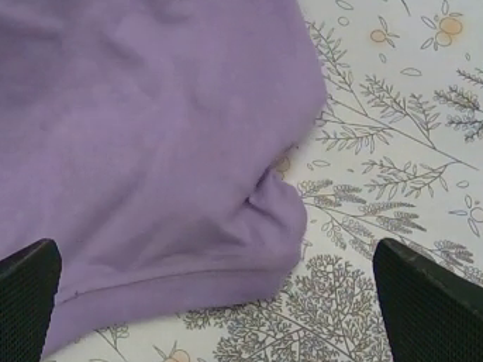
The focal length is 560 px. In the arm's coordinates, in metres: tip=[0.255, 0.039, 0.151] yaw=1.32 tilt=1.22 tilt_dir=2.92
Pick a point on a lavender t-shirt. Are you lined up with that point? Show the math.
Lavender t-shirt: pixel (42, 37)
Spot straight below the gripper: (239, 311)
Error right in the picture ≈ -0.100 m
Error up in the picture ≈ 0.136 m
Picture right, in the arm's axes = (cos(yaw), sin(yaw)) = (cos(1.32), sin(1.32)) = (0.248, 0.969)
Picture up, in the arm's axes = (-sin(yaw), cos(yaw)) = (-0.969, 0.248)
Move = error right * picture right + error up * picture up = -0.100 * (0.248, 0.969) + 0.136 * (-0.969, 0.248) = (-0.157, -0.063) m
Target = tip + move = (0.255, 0.039) + (-0.157, -0.063) = (0.098, -0.024) m
Length of the move = sqrt((-0.157)^2 + (-0.063)^2) = 0.169 m
Lined up (within 0.02 m)? 0.169 >= 0.02, so no
